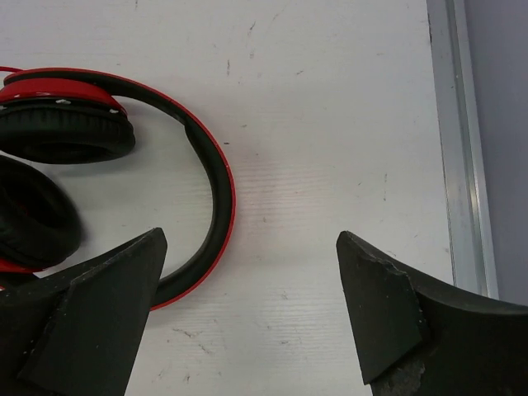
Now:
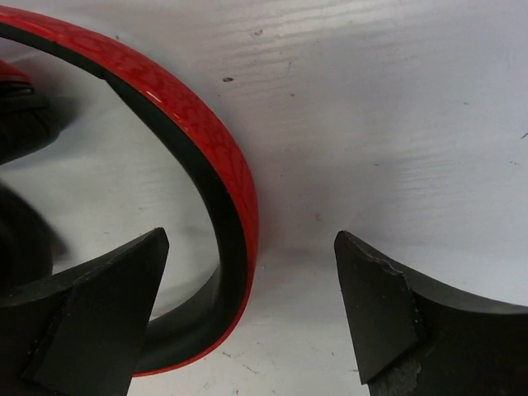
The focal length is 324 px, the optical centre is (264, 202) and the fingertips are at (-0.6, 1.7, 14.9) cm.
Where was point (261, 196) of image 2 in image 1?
[233, 209]
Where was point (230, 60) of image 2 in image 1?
[229, 133]
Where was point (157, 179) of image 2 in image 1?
[174, 191]
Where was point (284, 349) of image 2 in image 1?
[233, 326]
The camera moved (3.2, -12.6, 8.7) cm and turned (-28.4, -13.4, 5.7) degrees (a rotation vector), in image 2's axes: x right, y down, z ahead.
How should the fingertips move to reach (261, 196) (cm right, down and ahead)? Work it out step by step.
Match in image 1: (233, 209)
Lens distortion: small
Corrected for the turn = (233, 209) rotated by (28.4, 13.4, -5.7) degrees = (304, 34)
Parallax in y = 34 - 196 = -162 px
Pixels from centre = 34 - 202 = -168 px
Depth = (focal length * move down - pixels from centre * move ahead) / parallax = (324 * (-12.6) - (-168) * 8.7) / (-162) = (-4082.4 - (-1461.6)) / (-162) = -2620.8 / (-162) = 16.2 cm
Right of the camera = (x - centre x) * depth / focal length = (261 - 264) * 16.2 / 324 = -0.1 cm
Down from the camera = (y - centre y) * depth / focal length = (196 - 202) * 16.2 / 324 = -0.3 cm
Offset = (right, down, depth) - fingertips = (-0.1, -0.3, 16.2) - (-0.6, 1.7, 14.9) = (0.5, -2.0, 1.3) cm
If I closed now, would that point be between the fingertips? no
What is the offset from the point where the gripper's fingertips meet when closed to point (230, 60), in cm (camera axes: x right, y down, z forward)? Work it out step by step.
Match in image 1: (229, 133)
Lens distortion: small
Corrected for the turn = (229, 133) rotated by (28.4, 13.4, -5.7) degrees = (289, -73)
Parallax in y = -73 - 60 = -133 px
Pixels from centre = -73 - 202 = -275 px
Depth = (focal length * move down - pixels from centre * move ahead) / parallax = (324 * (-12.6) - (-275) * 8.7) / (-133) = (-4082.4 - (-2392.5)) / (-133) = -1689.9 / (-133) = 12.7 cm
Right of the camera = (x - centre x) * depth / focal length = (230 - 264) * 12.7 / 324 = -1.3 cm
Down from the camera = (y - centre y) * depth / focal length = (60 - 202) * 12.7 / 324 = -5.6 cm
Offset = (right, down, depth) - fingertips = (-1.3, -5.6, 12.7) - (-0.6, 1.7, 14.9) = (-0.7, -7.3, -2.2) cm
If I closed now, would that point be between the fingertips? no
